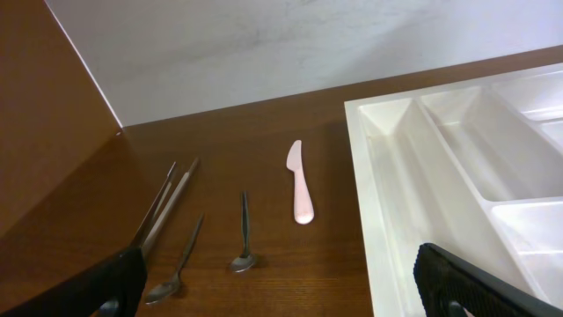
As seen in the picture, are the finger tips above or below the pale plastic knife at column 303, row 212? Below.
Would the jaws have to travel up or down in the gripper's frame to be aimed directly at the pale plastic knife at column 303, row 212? Down.
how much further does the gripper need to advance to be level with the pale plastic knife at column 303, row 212 About 7.4 inches.
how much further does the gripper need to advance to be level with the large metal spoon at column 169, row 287 About 5.0 inches.
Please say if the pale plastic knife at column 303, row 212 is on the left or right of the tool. Right.
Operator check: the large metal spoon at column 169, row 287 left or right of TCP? Left.
